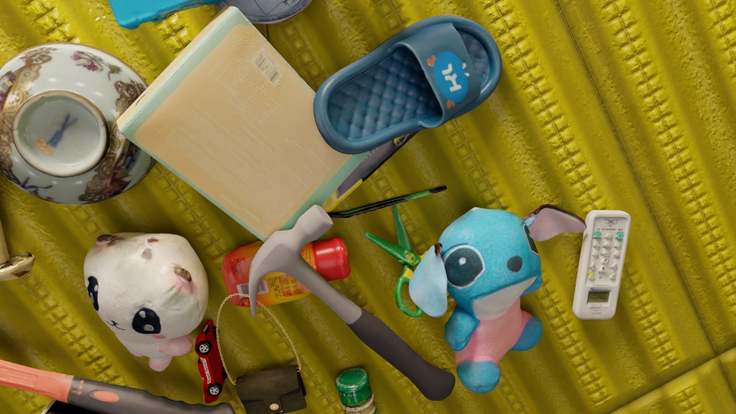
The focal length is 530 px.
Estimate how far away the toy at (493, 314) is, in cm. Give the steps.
Opposite edges: (551, 204), (467, 388)
Real size ≈ 22.2 cm
Size in pixels = √((551 − 467)² + (388 − 204)²) = 202 px
Depth = focal length × real size ÷ size in pixels = 530 × 22.2 ÷ 202 = 58.2 cm
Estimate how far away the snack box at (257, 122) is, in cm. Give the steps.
Opposite edges: (173, 60), (323, 204)
Real size ≈ 19.7 cm
Size in pixels = √((323 − 173)² + (204 − 60)²) = 208 px
Depth = focal length × real size ÷ size in pixels = 530 × 19.7 ÷ 208 = 50.2 cm
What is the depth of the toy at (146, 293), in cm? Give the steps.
Opposite edges: (155, 233), (155, 371)
Real size ≈ 14.7 cm
Size in pixels = 371 − 233 = 138 px
Depth = focal length × real size ÷ size in pixels = 530 × 14.7 ÷ 138 = 56.5 cm
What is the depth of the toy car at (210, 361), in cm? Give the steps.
Opposite edges: (204, 325), (218, 398)
Real size ≈ 8.6 cm
Size in pixels = √((218 − 204)² + (398 − 325)²) = 74 px
Depth = focal length × real size ÷ size in pixels = 530 × 8.6 ÷ 74 = 61.6 cm
